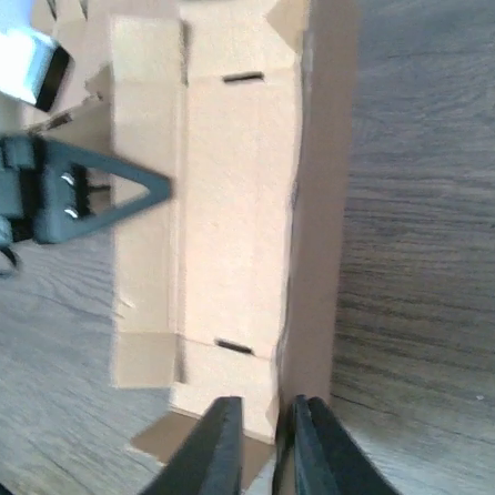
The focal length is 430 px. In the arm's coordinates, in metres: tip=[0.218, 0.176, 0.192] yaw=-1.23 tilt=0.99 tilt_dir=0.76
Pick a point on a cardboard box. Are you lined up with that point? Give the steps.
Cardboard box: at (222, 94)
Where the gripper would land if it went straight down: (442, 448)
Gap right in the picture ≈ -0.072 m
Gap up in the picture ≈ 0.196 m
Picture right, in the arm's axes = (cos(yaw), sin(yaw)) = (cos(-1.23), sin(-1.23)) = (0.334, -0.942)
Picture up, in the arm's axes = (-sin(yaw), cos(yaw)) = (0.942, 0.334)
Move = gap right × picture right + gap up × picture up = -0.072 × (0.334, -0.942) + 0.196 × (0.942, 0.334) = (0.161, 0.133) m
Goal = tip + move = (0.218, 0.176) + (0.161, 0.133) = (0.379, 0.309) m
Length of the move = √(0.161² + 0.133²) = 0.209 m
Lined up (within 0.02 m)? 0.209 ≥ 0.02, so no
